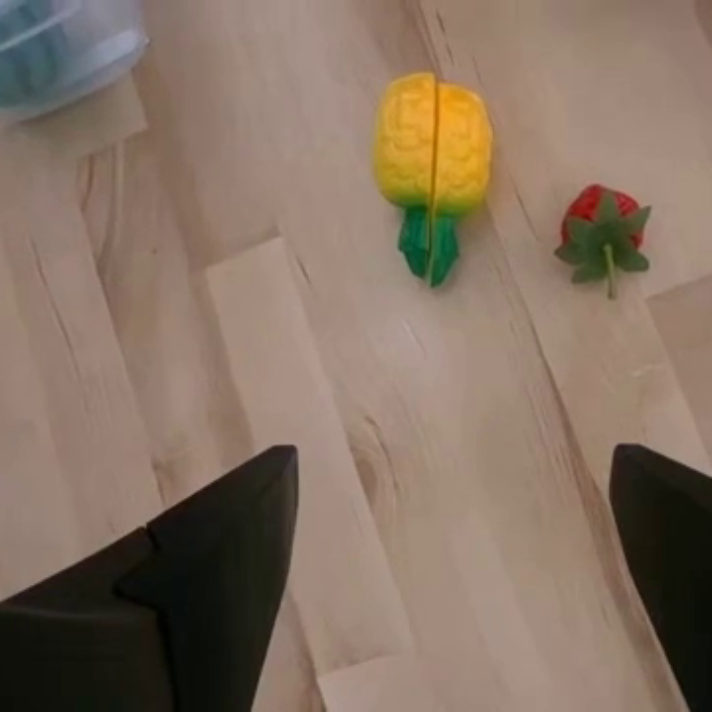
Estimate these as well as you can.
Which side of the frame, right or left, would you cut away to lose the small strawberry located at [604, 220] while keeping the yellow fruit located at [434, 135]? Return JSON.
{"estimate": "right"}
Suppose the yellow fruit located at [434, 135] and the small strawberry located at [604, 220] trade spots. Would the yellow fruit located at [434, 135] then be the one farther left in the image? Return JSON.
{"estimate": "no"}
